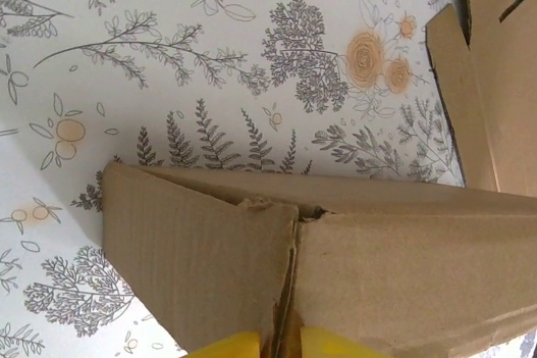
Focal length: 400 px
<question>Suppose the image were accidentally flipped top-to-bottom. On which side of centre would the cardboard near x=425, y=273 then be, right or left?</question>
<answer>Right.</answer>
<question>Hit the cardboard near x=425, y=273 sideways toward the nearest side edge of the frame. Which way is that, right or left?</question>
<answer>Right.</answer>
